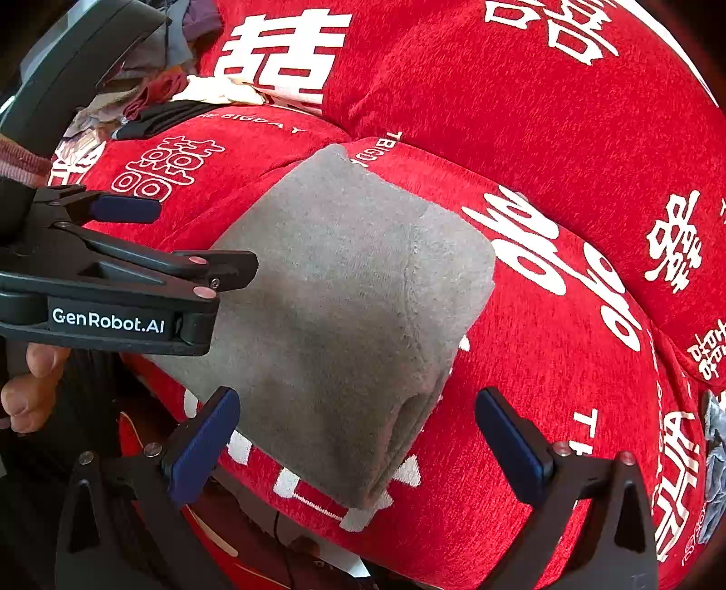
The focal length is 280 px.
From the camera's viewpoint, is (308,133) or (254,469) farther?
(308,133)

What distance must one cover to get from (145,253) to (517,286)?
31.5 centimetres

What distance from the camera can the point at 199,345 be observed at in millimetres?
71

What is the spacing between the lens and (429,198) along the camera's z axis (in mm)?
338

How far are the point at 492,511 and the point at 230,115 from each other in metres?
0.728

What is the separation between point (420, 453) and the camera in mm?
180

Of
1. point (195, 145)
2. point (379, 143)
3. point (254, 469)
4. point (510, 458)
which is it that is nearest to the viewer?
point (510, 458)

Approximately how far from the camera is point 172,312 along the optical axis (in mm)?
63

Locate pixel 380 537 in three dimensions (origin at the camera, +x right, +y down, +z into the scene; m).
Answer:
(0.019, 0.175, 0.162)

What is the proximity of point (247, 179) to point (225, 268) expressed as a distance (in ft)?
1.027

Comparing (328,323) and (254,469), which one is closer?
(328,323)

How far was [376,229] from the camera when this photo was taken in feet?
0.720

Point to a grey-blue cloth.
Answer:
(717, 463)

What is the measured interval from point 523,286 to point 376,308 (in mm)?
200

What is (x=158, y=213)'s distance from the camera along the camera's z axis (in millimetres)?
157

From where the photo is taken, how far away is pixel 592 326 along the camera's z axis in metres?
0.257

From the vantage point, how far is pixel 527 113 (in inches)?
11.04

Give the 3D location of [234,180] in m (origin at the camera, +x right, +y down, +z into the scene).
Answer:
(-0.173, -0.185, 0.342)
